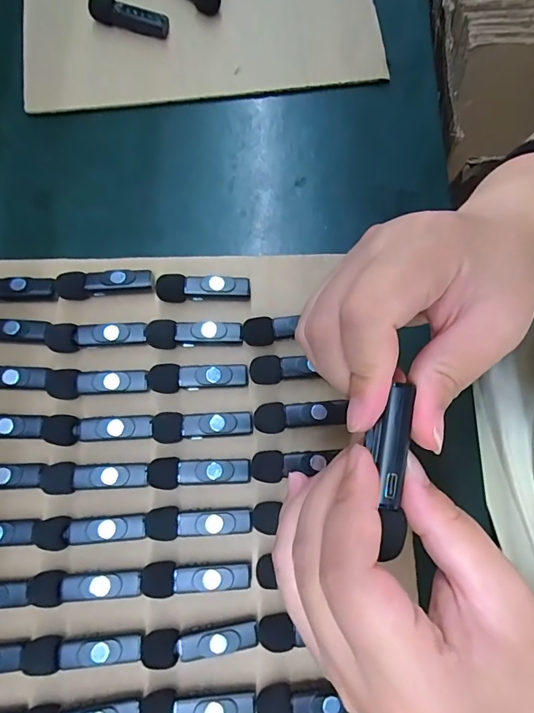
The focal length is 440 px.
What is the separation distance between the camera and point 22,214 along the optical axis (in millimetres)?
343

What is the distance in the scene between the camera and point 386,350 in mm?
148

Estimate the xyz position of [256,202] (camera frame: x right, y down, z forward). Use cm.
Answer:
(-0.8, -11.9, 34.4)

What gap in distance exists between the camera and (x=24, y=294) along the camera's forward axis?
12.12 inches

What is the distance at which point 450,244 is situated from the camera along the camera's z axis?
0.493 ft

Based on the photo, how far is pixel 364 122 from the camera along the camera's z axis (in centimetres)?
35.8

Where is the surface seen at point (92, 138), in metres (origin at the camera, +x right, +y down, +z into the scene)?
(-0.137, -0.171, 0.353)

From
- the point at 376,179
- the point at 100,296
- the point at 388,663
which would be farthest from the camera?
the point at 376,179

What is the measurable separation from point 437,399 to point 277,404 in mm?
147

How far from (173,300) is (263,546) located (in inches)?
6.85

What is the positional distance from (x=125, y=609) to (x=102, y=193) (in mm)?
291

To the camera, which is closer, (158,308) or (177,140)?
(158,308)

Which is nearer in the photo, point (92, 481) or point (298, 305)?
point (92, 481)

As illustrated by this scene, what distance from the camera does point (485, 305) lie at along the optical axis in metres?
0.161

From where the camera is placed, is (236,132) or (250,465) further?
(236,132)

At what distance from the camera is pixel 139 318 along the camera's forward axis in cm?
31.6

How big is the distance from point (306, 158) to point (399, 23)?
0.515 feet

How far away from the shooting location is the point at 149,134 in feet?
1.156

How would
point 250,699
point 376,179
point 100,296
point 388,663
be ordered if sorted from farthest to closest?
point 376,179 > point 100,296 > point 250,699 > point 388,663

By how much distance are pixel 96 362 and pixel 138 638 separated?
0.565ft

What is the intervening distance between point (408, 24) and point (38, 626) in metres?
0.530

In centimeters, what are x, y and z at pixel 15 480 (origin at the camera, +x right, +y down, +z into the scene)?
(-15.6, 7.7, 27.9)

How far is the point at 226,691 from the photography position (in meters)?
0.254
